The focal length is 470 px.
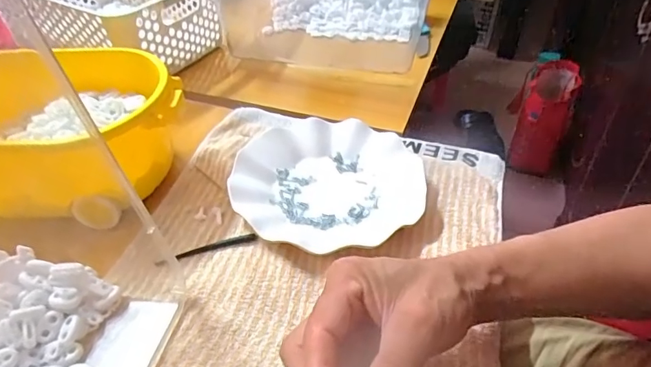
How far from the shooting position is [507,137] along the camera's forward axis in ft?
4.341

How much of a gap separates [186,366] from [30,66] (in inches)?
13.71

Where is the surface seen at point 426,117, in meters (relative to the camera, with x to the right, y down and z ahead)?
(0.294, -0.191, 1.370)

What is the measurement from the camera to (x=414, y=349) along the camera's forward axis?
24.3cm

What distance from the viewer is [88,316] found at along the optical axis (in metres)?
0.351

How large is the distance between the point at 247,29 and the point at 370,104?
1.143 feet

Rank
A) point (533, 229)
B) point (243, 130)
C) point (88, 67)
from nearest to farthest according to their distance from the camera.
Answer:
point (88, 67)
point (243, 130)
point (533, 229)

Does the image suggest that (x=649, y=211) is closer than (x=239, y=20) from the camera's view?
Yes

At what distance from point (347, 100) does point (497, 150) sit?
2.812 feet

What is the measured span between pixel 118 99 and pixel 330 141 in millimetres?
222

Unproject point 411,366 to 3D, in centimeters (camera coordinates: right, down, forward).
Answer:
(4.4, 9.3, 23.9)

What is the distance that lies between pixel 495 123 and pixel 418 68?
28.92 inches

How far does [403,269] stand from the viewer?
0.276m

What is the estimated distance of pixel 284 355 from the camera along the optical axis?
0.897 feet

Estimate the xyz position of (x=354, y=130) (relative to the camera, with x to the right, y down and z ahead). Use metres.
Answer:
(0.032, -0.058, 0.516)

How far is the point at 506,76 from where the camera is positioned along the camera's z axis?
1663 millimetres

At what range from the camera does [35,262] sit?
354 millimetres

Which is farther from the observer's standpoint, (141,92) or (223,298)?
(141,92)

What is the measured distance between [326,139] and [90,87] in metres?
0.253

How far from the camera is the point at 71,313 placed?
13.69 inches

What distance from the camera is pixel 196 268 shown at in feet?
1.302

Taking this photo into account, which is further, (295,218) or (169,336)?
(295,218)

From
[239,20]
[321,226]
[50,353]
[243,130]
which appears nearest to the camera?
[50,353]
